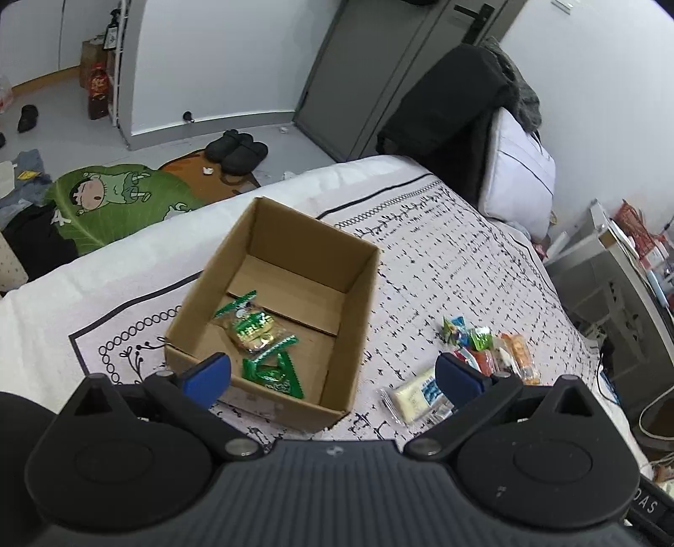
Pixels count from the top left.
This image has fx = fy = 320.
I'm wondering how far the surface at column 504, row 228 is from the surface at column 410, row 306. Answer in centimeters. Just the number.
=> 40.0
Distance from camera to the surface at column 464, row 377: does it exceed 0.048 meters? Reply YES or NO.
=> YES
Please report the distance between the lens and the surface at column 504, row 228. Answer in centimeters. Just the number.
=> 65.4
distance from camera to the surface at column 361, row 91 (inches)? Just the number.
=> 48.8
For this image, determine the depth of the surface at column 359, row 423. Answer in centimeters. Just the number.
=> 30.5
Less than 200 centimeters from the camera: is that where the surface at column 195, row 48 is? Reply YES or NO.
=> YES
